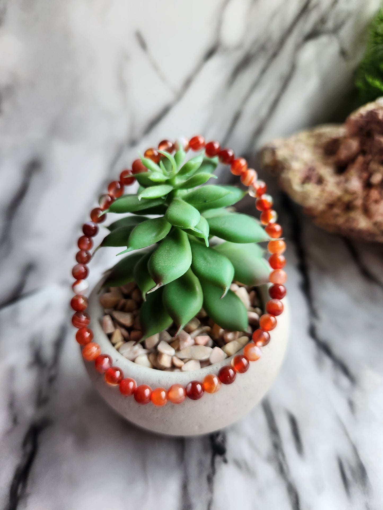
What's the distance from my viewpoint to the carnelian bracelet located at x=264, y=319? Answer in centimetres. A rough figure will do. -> It's 13 centimetres away.
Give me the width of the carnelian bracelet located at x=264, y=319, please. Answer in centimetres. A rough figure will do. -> 6 centimetres, roughly.
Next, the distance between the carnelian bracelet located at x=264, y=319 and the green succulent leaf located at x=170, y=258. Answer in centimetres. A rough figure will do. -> Best guess: 3 centimetres.
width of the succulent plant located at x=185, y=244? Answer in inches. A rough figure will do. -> I'd put it at 2 inches.
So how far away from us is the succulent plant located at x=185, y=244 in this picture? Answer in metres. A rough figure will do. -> The depth is 0.13 metres.
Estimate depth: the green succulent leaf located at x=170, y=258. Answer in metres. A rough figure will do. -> The depth is 0.12 metres.
